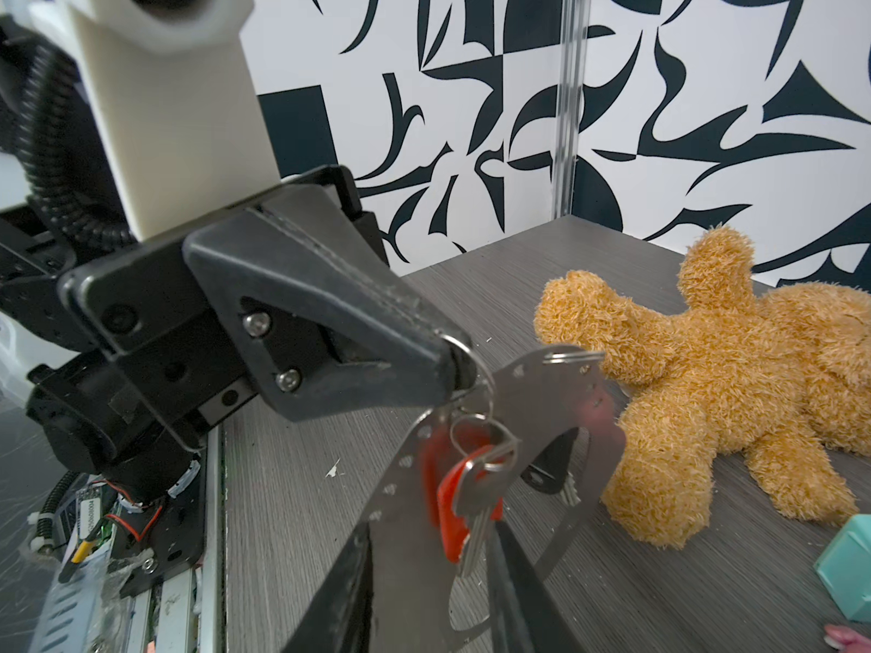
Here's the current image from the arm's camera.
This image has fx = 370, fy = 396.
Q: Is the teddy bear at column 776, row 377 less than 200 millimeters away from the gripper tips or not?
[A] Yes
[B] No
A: [B]
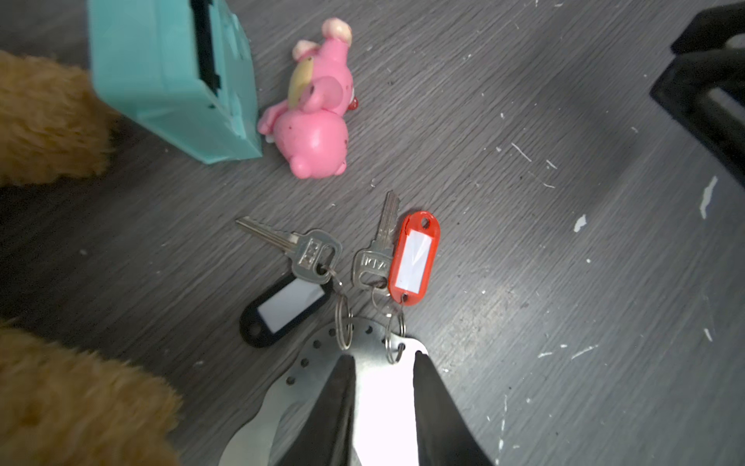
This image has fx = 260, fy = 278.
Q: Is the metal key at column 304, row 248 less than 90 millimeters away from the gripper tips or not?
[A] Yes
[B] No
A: [A]
